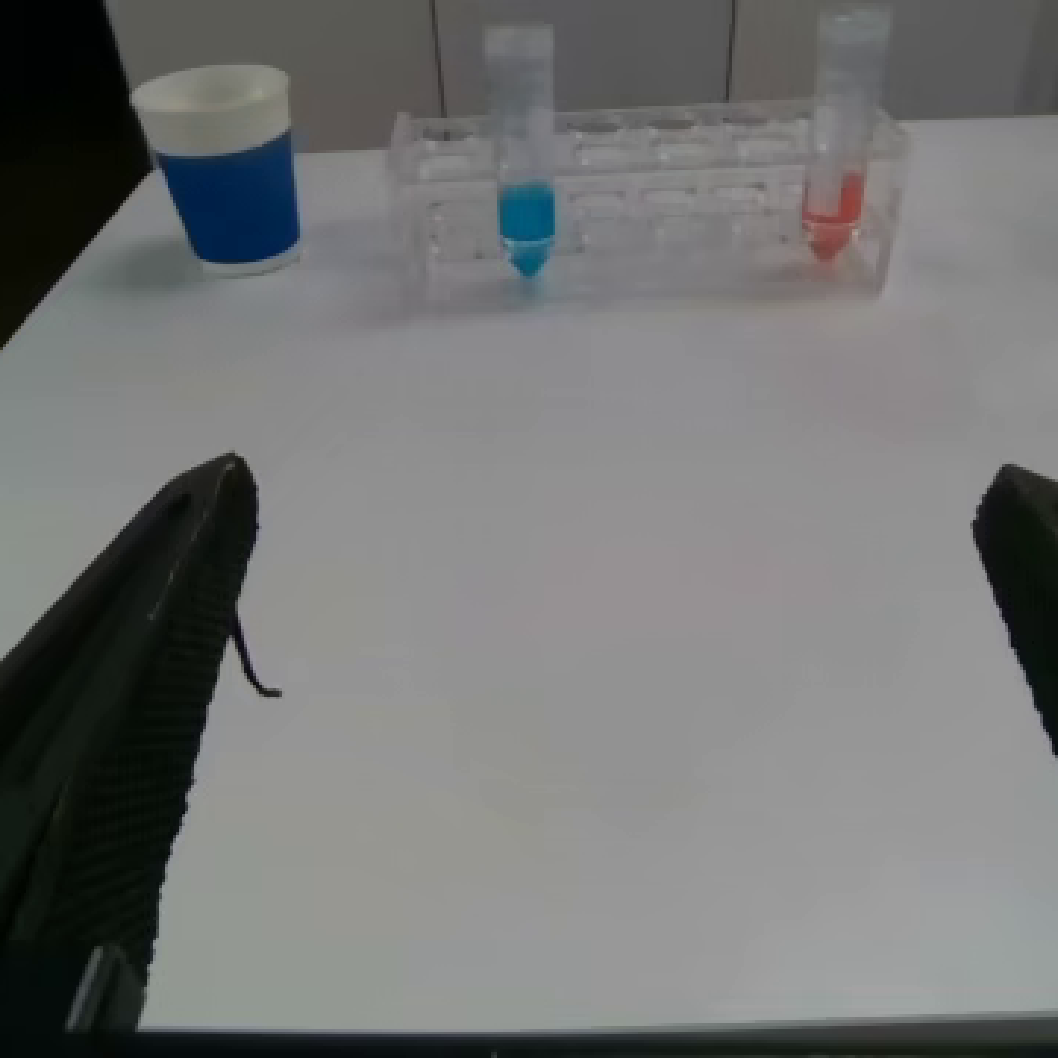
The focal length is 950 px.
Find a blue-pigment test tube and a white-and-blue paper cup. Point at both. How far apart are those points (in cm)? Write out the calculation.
Blue-pigment test tube: pixel (521, 45), depth: about 41.4 cm
White-and-blue paper cup: pixel (213, 107), depth: about 44.9 cm
Gap across the image: about 14.7 cm
Depth gap = 44.9 - 41.4 = 3.5 cm
Total distance = sqrt(gap across the image^2 + depth gap^2) = sqrt(14.7^2 + 3.5^2) = 15.1 cm
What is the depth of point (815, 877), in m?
0.238
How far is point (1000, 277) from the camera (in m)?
0.474
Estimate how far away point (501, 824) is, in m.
0.254
